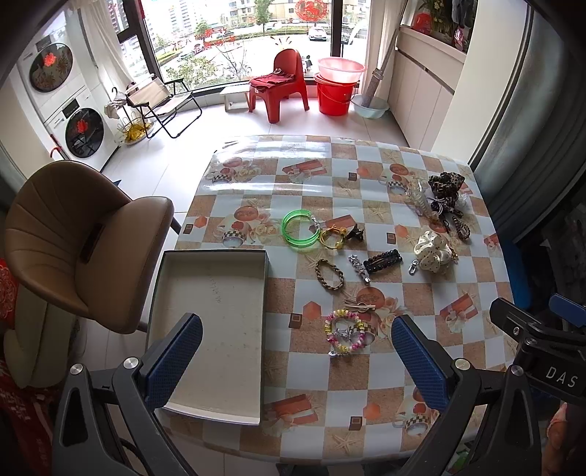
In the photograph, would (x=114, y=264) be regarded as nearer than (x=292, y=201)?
No

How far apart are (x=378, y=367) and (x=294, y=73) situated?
74.14 inches

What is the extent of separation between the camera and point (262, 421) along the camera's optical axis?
11.03 inches

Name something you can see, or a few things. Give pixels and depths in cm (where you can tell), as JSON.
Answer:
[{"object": "pastel beaded bracelet", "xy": [345, 331]}, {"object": "shallow box", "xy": [253, 416], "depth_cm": 28.6}]

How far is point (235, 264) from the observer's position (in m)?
0.405

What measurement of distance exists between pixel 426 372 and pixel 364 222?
15.78 inches

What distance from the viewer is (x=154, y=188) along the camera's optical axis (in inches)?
52.29

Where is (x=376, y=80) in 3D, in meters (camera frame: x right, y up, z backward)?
(0.638, 1.344, -1.326)

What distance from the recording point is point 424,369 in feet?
0.246

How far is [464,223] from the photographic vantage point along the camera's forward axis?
1.392 ft

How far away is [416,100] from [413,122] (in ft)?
0.536

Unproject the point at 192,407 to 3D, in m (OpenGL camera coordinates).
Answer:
(-0.174, -0.268, -0.285)

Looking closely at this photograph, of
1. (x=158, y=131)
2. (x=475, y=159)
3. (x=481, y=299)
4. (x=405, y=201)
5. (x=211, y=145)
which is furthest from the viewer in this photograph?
(x=158, y=131)

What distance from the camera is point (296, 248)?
0.426 m

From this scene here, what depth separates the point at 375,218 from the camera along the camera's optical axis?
0.452 m

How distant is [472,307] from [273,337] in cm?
40.1

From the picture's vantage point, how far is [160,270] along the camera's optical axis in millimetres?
381
